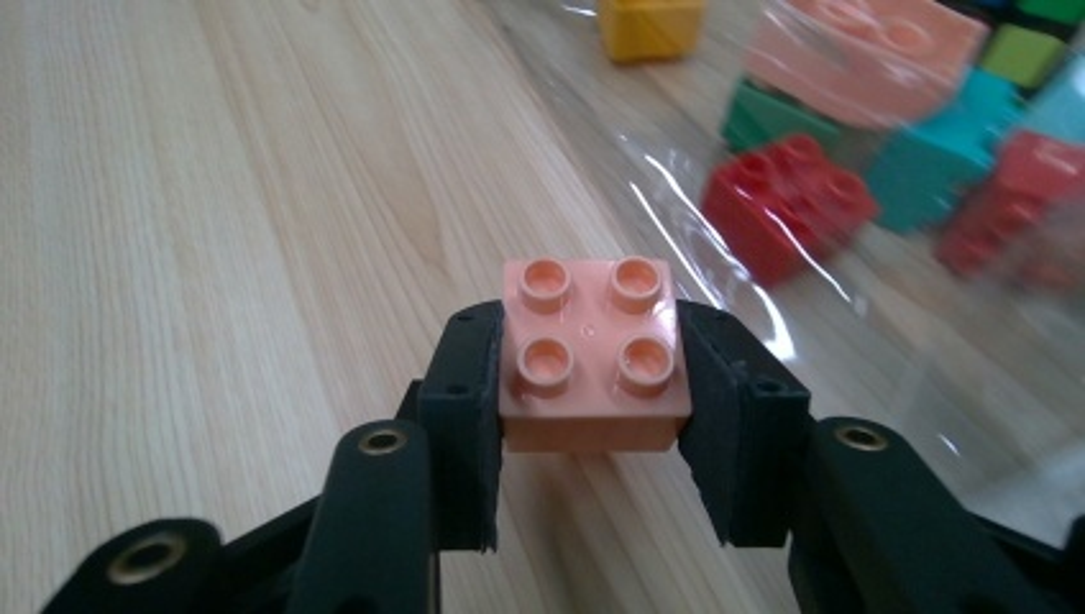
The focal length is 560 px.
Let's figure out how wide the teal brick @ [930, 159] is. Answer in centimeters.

Maybe 2.1 centimeters.

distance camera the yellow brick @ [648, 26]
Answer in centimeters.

Estimated at 18.9 centimeters.

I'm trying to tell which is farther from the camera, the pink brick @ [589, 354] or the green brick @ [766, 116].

The farther one is the green brick.

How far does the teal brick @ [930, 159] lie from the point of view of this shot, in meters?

Depth: 0.141 meters.

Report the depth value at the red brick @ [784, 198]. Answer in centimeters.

Looks like 14.2 centimeters.

